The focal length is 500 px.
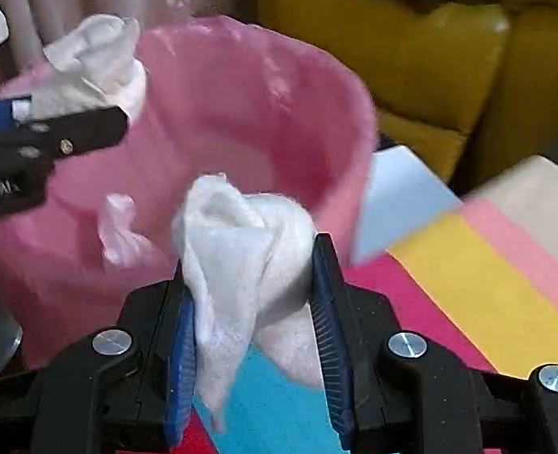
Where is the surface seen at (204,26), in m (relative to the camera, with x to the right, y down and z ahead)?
(-0.054, -0.144, 0.336)

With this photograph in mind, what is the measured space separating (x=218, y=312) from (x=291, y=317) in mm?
20

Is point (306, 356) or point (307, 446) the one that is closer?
point (306, 356)

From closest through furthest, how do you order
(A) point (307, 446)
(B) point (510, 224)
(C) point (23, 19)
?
1. (A) point (307, 446)
2. (B) point (510, 224)
3. (C) point (23, 19)

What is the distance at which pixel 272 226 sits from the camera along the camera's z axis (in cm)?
11.6

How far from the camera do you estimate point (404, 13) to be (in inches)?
37.58

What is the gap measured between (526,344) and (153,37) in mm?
313

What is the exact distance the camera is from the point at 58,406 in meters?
0.068

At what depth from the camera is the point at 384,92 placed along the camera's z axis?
1.025 metres

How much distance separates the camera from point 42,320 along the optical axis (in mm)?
183

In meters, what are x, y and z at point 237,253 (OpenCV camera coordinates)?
(-0.009, 0.006, 0.111)

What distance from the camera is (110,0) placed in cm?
101.1

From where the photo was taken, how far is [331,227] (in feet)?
0.685

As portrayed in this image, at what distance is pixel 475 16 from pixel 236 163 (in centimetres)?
78.2

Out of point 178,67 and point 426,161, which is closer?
point 178,67

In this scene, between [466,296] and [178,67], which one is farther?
[178,67]

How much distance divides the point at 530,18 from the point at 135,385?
101.4 centimetres

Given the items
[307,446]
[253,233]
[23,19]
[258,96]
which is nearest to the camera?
[253,233]

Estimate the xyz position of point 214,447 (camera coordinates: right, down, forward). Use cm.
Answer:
(-2.2, 8.3, 17.0)

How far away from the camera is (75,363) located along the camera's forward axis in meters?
0.078

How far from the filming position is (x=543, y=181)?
0.865 feet
